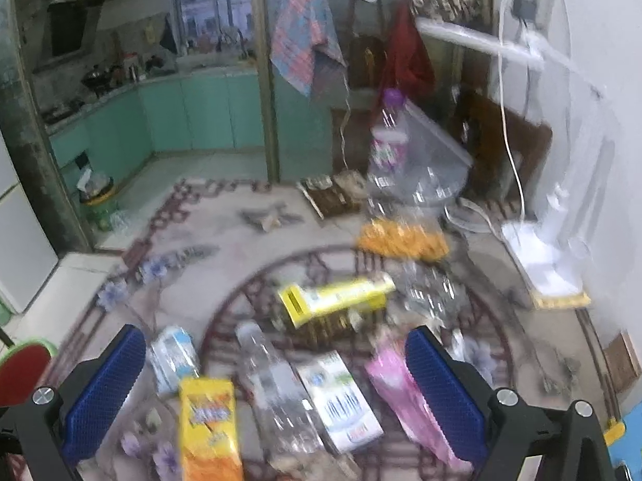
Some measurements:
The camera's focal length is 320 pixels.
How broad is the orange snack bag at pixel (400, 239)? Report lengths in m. Around 0.061 m, I'd say.
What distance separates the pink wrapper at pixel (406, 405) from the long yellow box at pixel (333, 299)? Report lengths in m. Approximately 0.162 m.
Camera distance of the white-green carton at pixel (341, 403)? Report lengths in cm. Close to 29.8 cm.
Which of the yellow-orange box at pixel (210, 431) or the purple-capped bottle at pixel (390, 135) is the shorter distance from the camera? I'd say the yellow-orange box.
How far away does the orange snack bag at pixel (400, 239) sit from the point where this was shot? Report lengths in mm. Roughly 502 mm from the viewpoint.
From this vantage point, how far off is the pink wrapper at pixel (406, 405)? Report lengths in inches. It's roughly 11.4 in from the lens.
